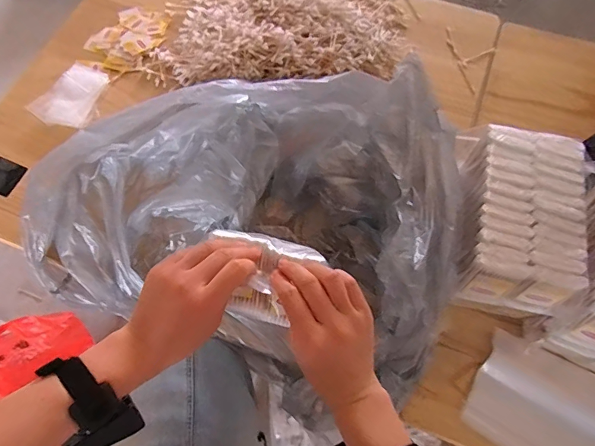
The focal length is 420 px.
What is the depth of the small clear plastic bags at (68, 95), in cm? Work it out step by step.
Edges: (46, 123), (104, 72)
Physical span: about 13.2 cm
Span in pixels = sqrt((104 - 46)^2 + (123 - 72)^2) = 77 px
Distance = focal length * physical span / span in pixels = 420 * 13.2 / 77 = 72.0 cm
